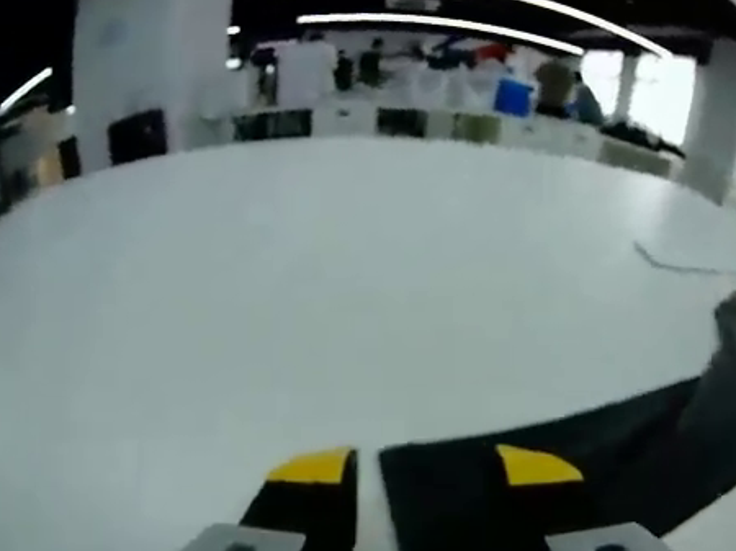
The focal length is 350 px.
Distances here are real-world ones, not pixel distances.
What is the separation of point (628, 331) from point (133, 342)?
0.367 m

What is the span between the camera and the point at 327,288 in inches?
10.07

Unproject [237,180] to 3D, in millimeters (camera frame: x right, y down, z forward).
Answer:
(-209, -151, 511)

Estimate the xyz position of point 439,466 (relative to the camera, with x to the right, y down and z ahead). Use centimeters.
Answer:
(2.9, 8.4, 13.3)

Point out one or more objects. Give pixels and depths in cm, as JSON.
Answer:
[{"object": "dark grey sleeve", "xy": [637, 468], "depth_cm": 11.4}]

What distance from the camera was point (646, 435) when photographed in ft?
0.422

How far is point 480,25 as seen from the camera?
450.6cm

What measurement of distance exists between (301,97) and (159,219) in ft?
5.996

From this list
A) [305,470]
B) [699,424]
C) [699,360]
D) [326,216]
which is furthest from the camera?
[326,216]

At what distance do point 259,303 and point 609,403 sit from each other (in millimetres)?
238

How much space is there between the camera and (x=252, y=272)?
0.912ft

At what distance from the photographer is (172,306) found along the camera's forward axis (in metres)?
0.240

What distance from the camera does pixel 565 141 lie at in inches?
75.99

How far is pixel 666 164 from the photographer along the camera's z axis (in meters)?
1.766

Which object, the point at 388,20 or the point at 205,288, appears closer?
the point at 205,288

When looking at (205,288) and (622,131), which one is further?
(622,131)

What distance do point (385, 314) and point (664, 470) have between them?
0.199m

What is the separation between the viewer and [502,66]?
4.859 meters
